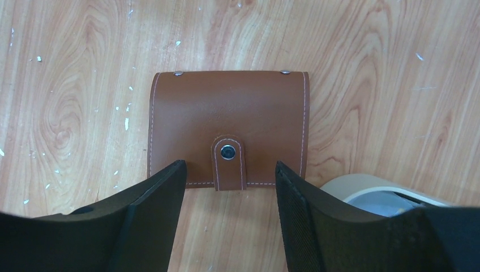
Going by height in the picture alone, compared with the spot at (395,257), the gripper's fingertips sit higher.
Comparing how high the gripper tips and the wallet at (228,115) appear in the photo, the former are lower.
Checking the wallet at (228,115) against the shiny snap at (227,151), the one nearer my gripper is the shiny snap.
